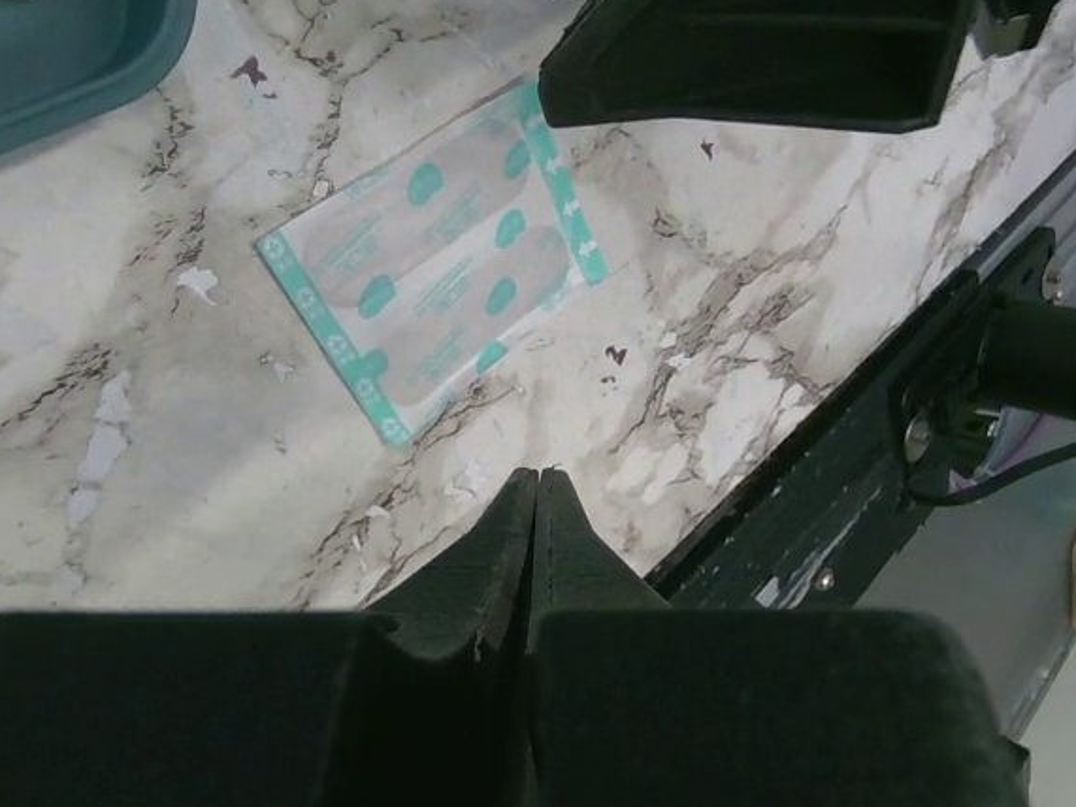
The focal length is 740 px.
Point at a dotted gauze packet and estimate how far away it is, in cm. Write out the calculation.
Position in the image: (428, 264)
Opposite edges: (392, 160), (507, 348)
Size in the image = √((507 - 392)² + (348 - 160)²) = 220 px
Actual size ≈ 6.3 cm
Distance from the camera = focal length × actual size / size in the image = 740 × 6.3 / 220 = 21.2 cm
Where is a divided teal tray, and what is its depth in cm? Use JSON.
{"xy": [61, 57], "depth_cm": 13.6}
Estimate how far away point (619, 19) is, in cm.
13.9
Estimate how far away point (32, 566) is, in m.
0.15
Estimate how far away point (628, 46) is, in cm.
14.6
